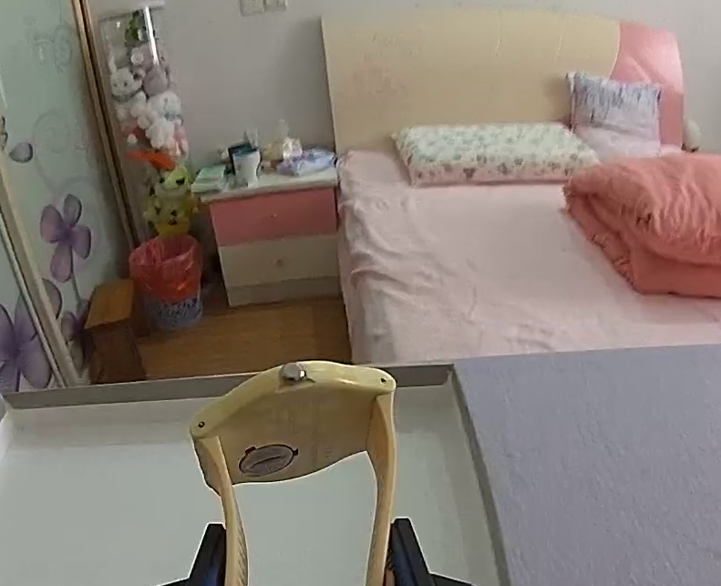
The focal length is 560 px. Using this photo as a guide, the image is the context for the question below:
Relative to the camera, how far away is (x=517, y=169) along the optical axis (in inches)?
68.45

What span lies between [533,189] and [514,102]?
0.570 m

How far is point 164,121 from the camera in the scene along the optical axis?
1.905 m

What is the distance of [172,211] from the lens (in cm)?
203.6

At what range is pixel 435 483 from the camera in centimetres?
29.4

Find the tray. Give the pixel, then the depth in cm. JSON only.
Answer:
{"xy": [472, 487], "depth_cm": 26.6}

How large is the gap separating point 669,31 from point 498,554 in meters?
2.561

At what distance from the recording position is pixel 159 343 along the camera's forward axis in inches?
74.65

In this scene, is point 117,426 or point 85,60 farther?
point 85,60

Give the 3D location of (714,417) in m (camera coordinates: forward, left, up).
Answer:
(0.331, -0.250, -0.074)

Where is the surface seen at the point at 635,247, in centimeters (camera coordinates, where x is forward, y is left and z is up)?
(116.0, -61.6, 12.4)

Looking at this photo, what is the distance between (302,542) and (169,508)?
8.1cm

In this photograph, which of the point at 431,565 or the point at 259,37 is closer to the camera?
the point at 431,565

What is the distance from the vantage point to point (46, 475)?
0.313 meters

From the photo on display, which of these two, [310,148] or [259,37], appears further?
[310,148]

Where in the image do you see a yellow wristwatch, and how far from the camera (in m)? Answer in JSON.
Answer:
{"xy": [303, 435], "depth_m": 0.118}

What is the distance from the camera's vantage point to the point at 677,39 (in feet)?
6.634

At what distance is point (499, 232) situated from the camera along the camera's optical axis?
1417mm

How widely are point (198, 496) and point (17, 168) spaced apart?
58.30 inches
